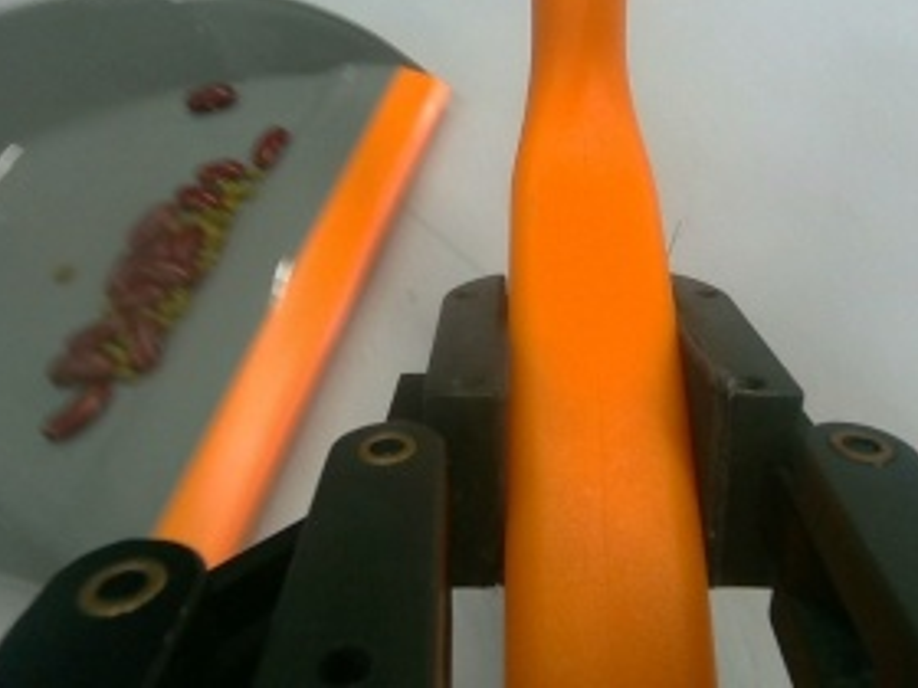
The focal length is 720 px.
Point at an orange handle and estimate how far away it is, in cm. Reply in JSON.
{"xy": [224, 483], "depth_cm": 16.1}
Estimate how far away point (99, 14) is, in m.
0.257
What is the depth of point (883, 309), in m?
0.184
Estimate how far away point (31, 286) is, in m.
0.214
